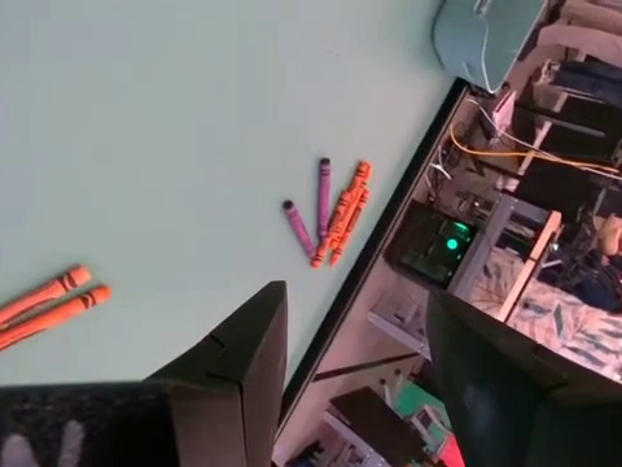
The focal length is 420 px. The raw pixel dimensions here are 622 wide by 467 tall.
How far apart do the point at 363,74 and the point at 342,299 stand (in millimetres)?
253

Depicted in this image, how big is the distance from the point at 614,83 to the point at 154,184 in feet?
10.767

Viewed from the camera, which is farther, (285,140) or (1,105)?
(285,140)

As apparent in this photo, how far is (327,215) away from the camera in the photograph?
396 mm

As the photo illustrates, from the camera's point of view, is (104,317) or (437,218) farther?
(437,218)

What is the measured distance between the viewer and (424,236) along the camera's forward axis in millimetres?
2492

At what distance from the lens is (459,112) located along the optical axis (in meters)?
0.498

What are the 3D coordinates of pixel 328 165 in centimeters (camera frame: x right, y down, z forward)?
(1.5, -5.8, 35.9)

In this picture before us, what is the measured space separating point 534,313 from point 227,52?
3.164 m

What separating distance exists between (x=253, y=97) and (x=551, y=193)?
2.748 meters

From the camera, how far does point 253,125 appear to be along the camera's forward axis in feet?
0.929

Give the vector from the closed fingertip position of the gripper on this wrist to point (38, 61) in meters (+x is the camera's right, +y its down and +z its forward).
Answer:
(-0.127, -0.089, 0.067)

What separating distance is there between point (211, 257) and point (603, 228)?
281.8 centimetres

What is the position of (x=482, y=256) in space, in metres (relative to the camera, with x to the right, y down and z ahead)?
(1.021, 0.134, 2.463)

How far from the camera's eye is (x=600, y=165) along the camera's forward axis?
8.017 ft

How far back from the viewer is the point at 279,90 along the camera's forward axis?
0.949 feet

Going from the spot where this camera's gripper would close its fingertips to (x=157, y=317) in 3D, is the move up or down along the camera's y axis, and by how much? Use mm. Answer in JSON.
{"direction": "down", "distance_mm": 38}

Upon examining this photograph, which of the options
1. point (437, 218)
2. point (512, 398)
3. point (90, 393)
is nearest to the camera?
point (90, 393)

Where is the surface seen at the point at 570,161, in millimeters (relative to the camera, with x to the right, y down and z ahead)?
(1631, -452, 2570)

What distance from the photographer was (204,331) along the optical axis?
0.334 m

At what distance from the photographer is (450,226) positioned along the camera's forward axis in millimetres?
2473

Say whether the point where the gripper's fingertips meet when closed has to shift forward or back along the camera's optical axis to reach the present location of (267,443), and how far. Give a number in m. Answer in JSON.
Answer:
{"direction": "back", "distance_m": 0.029}

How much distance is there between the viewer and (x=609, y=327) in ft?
8.859

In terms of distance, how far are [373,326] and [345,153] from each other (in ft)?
8.384

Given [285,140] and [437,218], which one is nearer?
[285,140]

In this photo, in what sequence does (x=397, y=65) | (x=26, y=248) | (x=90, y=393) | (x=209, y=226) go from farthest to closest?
1. (x=397, y=65)
2. (x=209, y=226)
3. (x=26, y=248)
4. (x=90, y=393)

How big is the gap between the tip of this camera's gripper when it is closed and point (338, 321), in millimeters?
397
